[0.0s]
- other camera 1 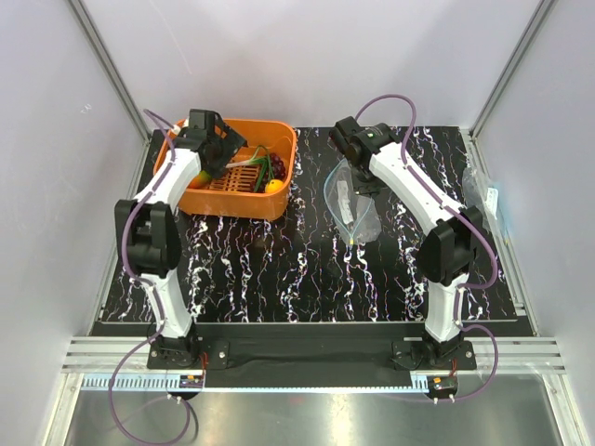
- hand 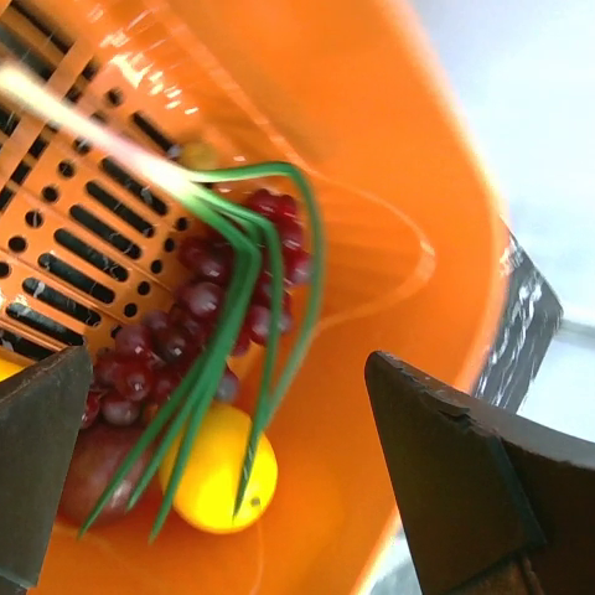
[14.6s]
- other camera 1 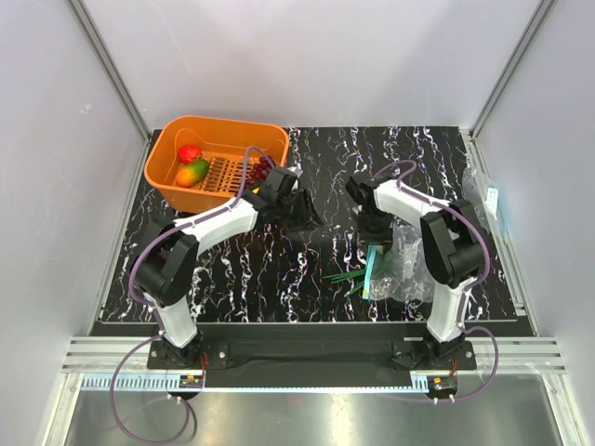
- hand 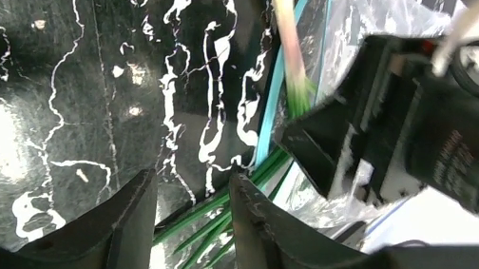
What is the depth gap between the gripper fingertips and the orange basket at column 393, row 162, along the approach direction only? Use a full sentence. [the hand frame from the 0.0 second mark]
Only counting the approach direction, the orange basket at column 393, row 162 is forward of the fingertip plane by 13.7 cm.
